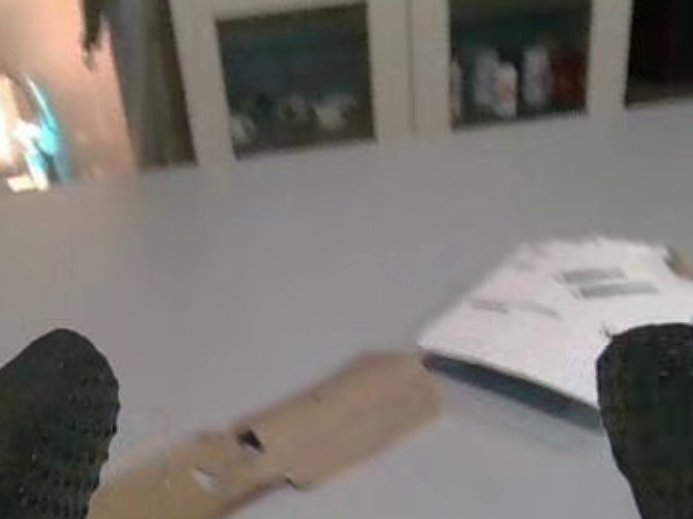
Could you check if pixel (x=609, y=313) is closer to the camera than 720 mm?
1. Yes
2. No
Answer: 1
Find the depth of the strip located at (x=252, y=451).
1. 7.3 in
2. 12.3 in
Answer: 2
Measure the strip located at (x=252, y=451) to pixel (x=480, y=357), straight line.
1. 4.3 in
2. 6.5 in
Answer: 1
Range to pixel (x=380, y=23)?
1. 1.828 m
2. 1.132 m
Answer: 2
